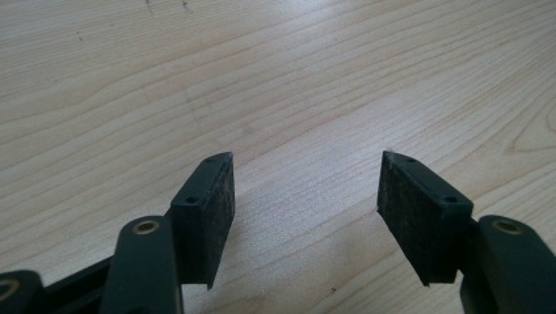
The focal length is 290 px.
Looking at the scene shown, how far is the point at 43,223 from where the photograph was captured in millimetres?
118

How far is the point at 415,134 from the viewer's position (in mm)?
145

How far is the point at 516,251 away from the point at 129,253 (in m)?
0.08

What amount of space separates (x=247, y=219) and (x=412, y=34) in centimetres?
15.3

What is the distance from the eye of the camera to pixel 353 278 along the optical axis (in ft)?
0.38

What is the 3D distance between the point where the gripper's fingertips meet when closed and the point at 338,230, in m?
0.03

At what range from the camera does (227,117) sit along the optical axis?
14.4cm

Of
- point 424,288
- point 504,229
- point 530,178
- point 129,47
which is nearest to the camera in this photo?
point 504,229

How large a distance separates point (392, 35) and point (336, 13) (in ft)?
0.13

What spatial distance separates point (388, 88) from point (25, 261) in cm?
18.5

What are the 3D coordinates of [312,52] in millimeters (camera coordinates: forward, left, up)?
(166, -20, 61)

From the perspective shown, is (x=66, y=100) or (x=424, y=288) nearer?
(x=424, y=288)

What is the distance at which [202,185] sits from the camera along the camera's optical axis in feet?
0.26

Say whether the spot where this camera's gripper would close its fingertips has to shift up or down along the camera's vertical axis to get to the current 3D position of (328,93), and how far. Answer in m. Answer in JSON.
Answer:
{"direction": "up", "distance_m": 0.042}

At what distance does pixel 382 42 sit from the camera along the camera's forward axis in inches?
6.81

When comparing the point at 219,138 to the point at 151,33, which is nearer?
the point at 219,138

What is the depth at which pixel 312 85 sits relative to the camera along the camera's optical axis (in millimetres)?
156

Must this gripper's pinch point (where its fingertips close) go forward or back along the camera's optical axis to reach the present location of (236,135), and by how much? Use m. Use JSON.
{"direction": "forward", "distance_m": 0.026}

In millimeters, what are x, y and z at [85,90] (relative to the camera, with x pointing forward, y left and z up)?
(147, 100, 35)

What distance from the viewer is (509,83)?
164mm

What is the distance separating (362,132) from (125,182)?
11.5cm

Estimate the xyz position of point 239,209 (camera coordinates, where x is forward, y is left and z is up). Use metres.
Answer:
(0.124, 0.017, -0.023)

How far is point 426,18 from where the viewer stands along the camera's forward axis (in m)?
0.18

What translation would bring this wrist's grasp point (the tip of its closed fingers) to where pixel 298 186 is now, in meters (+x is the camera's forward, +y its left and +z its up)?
(0.017, 0.000, -0.006)

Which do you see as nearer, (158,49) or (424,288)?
(424,288)

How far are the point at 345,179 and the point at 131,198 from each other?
0.10m

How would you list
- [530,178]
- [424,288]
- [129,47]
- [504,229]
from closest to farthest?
1. [504,229]
2. [424,288]
3. [530,178]
4. [129,47]
